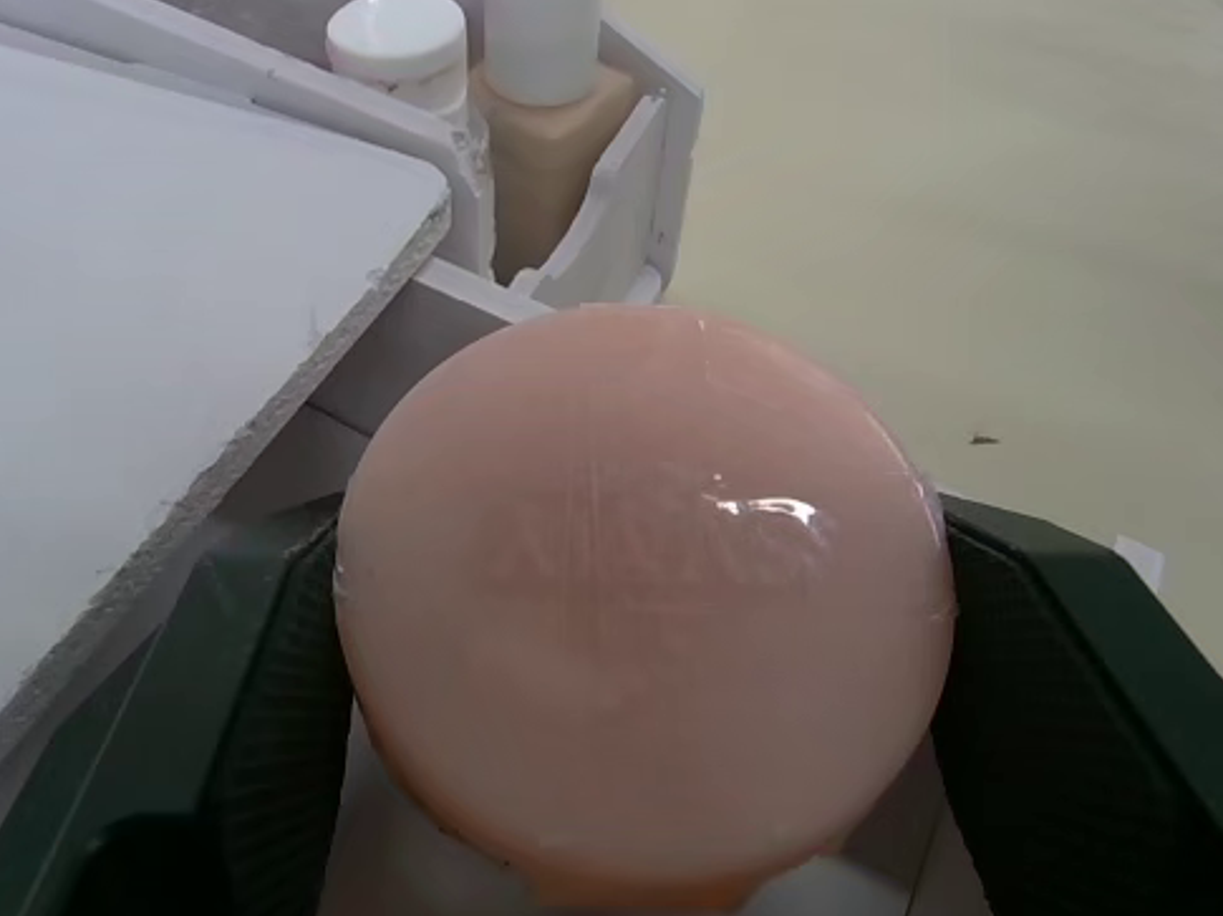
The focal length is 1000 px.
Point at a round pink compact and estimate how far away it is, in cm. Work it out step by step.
Pixel: (649, 591)
Edges: (390, 420), (889, 784)
Size in pixels = sqrt((889 - 390)^2 + (784 - 420)^2) = 618 px
Actual size ≈ 5.4 cm
Depth = focal length * actual size / size in pixels = 1000 * 5.4 / 618 = 8.7 cm
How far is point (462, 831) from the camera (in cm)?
7.8
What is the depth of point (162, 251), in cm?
11.8
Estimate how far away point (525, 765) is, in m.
0.077
